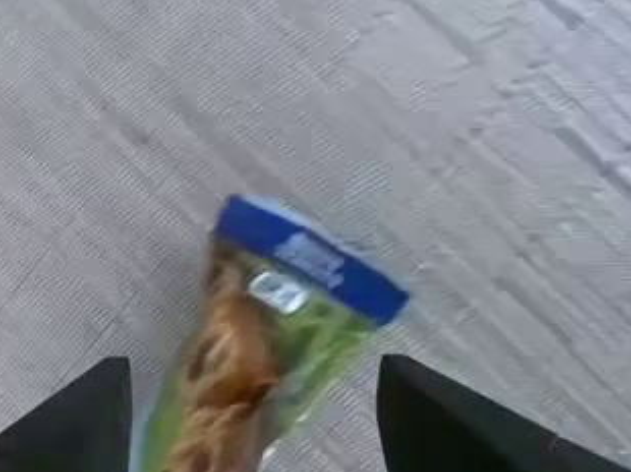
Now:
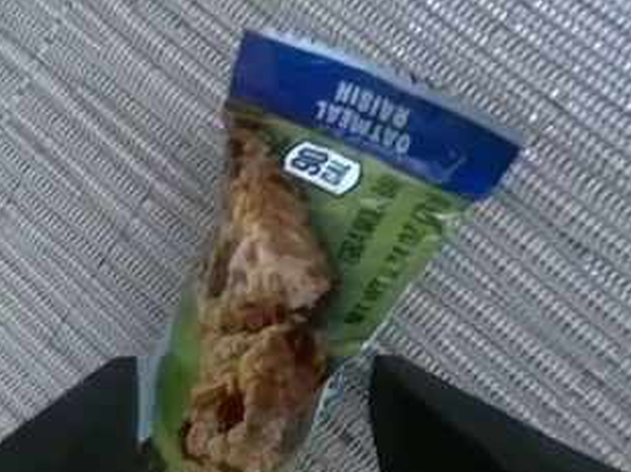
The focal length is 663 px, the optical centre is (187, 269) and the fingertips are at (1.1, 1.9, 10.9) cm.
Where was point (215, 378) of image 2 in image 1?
[191, 438]
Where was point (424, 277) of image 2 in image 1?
[346, 375]
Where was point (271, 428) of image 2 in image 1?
out of view
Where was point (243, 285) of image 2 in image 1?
[216, 372]
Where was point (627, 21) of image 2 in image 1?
[483, 212]
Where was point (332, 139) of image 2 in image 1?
[286, 273]
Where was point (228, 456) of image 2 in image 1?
out of view
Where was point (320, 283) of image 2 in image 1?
[272, 375]
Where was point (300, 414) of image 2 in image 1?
[249, 468]
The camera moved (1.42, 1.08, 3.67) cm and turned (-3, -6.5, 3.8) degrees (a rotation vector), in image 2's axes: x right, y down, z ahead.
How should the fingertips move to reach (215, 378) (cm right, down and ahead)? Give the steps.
In image 1: (191, 438)
Lens distortion: small
Without the rotation = (191, 438) rotated by (3, 6.5, -3.8) degrees = (276, 400)
Shift in x = 276 - 215 = 61 px
Pixels from centre = 276 - 187 = 89 px
Depth = (focal length * move right - pixels from centre * move ahead) / shift = (663 * 1.42 - 89 * 3.67) / 61 = (941.46 - 326.63) / 61 = 614.83 / 61 = 10.1 cm
Right of the camera = (x - centre x) * depth / focal length = (215 - 187) * 10.1 / 663 = 0.4 cm
Down from the camera = (y - centre y) * depth / focal length = (378 - 269) * 10.1 / 663 = 1.7 cm
From the fingertips = (right, down, depth) - fingertips = (0.4, 1.7, 10.1) - (1.1, 1.9, 10.9) = (-0.7, -0.2, -0.8) cm
Between the fingers? yes
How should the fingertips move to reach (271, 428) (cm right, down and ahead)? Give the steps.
In image 1: out of view, so can't triangulate
Estimated depth ≈ 10.1 cm
Right of the camera = (x - centre x) * depth / focal length = (271 - 187) * 10.1 / 663 = 1.3 cm
Down from the camera = (y - centre y) * depth / focal length = (428 - 269) * 10.1 / 663 = 2.4 cm
From the fingertips = (right, down, depth) - fingertips = (1.3, 2.4, 10.1) - (1.1, 1.9, 10.9) = (0.2, 0.5, -0.8) cm
Between the fingers? yes
